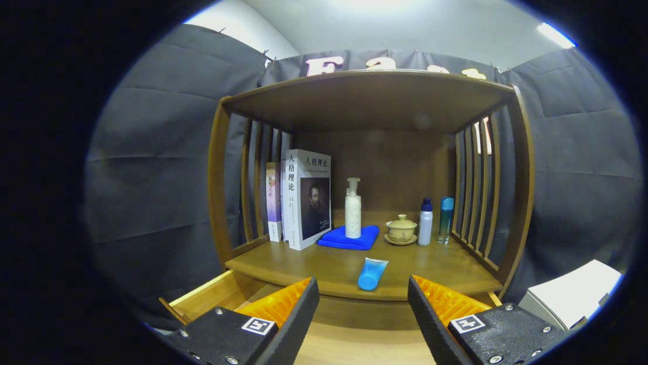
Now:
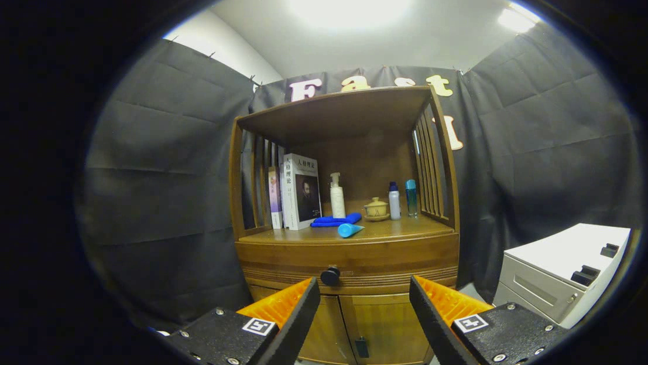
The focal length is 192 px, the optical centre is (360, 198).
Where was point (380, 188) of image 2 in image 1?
[409, 201]
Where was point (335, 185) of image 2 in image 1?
[352, 193]
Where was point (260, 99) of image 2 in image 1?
[271, 75]
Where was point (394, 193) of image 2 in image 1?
[428, 214]
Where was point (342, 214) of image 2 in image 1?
[357, 231]
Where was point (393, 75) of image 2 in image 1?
[425, 62]
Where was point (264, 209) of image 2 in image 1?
[258, 216]
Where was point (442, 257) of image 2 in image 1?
hidden
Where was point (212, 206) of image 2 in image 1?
[205, 197]
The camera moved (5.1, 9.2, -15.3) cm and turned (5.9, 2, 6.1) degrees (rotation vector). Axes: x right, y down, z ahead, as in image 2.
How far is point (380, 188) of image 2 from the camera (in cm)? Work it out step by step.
Same point in image 1: (409, 201)
Lens distortion: small
Without the rotation = (409, 201) rotated by (-5.9, -2, -6.1) degrees = (403, 216)
Parallax in y = 216 - 188 = 28 px
Pixels from centre = 216 - 198 = 18 px
Depth = (focal length * move down - pixels from centre * move ahead) / parallax = (192 * 9.2 - 18 * (-15.3)) / 28 = (1766.4 - (-275.4)) / 28 = 2041.8 / 28 = 72.9 cm
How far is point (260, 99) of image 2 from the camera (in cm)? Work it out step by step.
Same point in image 1: (271, 75)
Lens distortion: too large to triangulate
Depth by eye ≈ 121.2 cm
